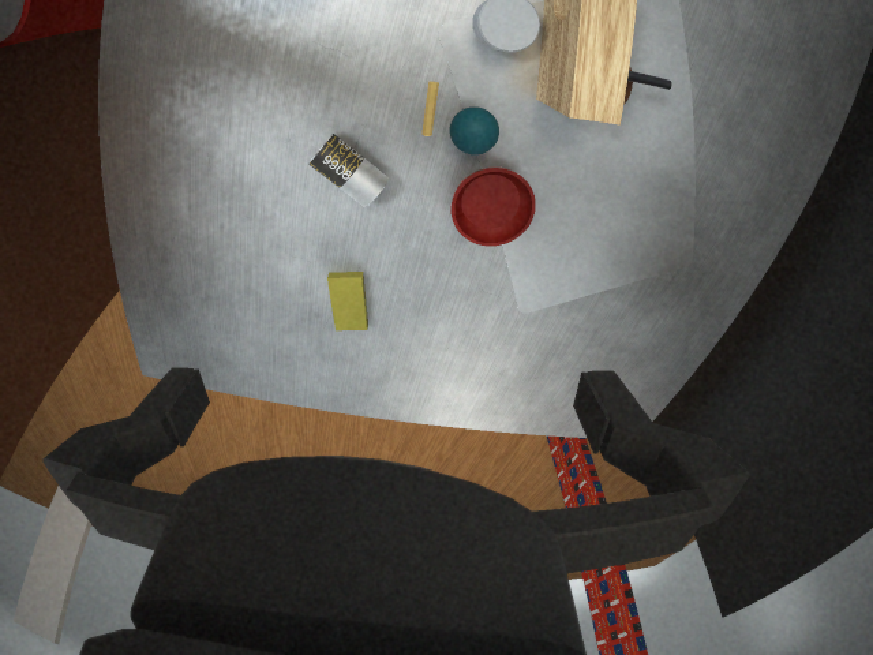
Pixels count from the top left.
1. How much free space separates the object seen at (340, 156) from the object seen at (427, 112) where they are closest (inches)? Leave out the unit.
1.8
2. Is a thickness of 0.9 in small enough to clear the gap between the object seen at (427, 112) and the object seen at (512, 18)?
Yes
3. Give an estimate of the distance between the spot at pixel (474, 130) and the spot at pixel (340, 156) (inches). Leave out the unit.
4.2
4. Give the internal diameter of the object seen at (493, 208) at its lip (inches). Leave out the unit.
2.7
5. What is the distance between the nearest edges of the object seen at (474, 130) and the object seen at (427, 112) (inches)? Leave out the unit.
0.6
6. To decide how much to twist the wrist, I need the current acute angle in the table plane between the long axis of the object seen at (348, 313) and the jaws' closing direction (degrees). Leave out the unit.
90
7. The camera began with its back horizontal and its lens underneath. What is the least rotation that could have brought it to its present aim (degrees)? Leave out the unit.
40
